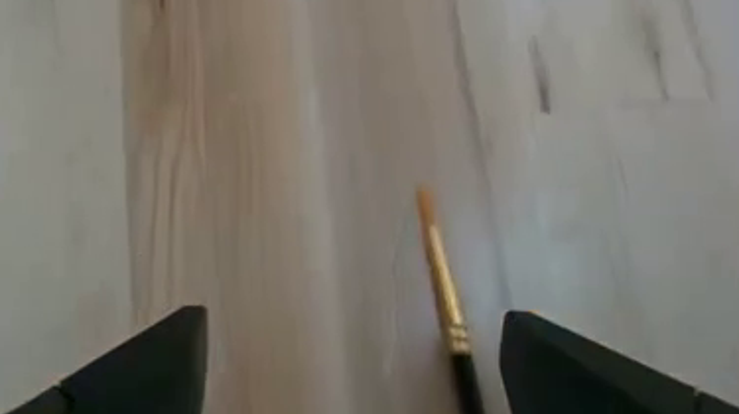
| Image-frame vertical shift to point the gripper at the thin dark-handled brush at (456, 351) | down |
| the thin dark-handled brush at (456, 351) side relative to gripper (left/right) | right |
| depth to the thin dark-handled brush at (456, 351) | 0.131 m |
